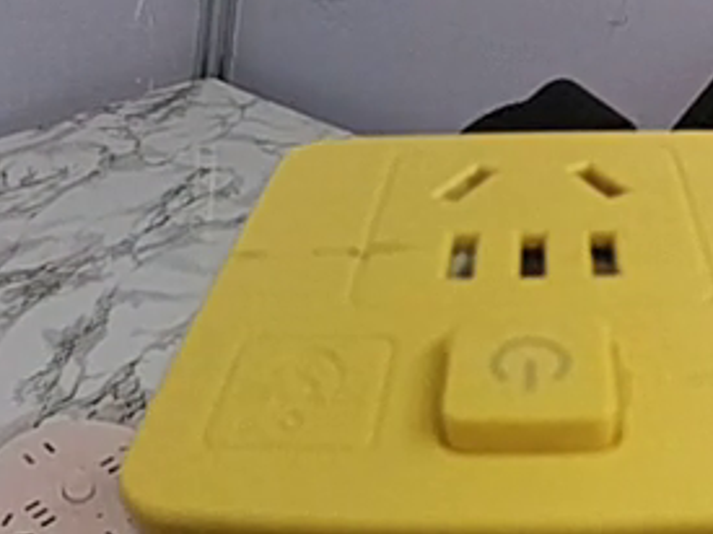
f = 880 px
I need to know: is point 66,273 nearer the camera than point 372,86 is?
(1) Yes
(2) No
(1) Yes
I need to know: is point 27,312 nearer the camera than point 340,224 is?
(1) Yes
(2) No
(2) No
How far is point 356,268 from me, looking through this camera?
(1) 23 mm
(2) 78 mm
(3) 141 mm
(4) 43 mm
(2) 78 mm
Estimate the camera's range to point 483,307.
(1) 33 mm
(2) 148 mm
(3) 70 mm
(3) 70 mm
At what distance from the camera does point 340,379 appear?
(1) 20 mm
(2) 11 mm
(3) 65 mm
(4) 36 mm
(3) 65 mm
What is the direct line distance between point 372,86 and point 356,268?
(1) 1418 mm
(2) 843 mm
(2) 843 mm
